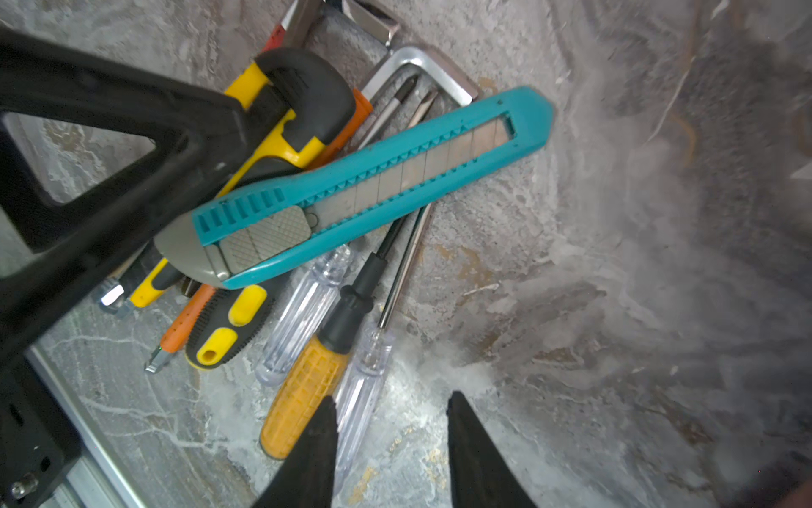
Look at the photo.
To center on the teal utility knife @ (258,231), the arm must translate left.
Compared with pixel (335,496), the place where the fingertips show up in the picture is higher.
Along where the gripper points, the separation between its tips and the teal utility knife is 39 mm.
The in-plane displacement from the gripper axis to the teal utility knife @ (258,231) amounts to 48 mm to the left and 44 mm up.
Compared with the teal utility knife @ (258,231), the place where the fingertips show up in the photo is lower.
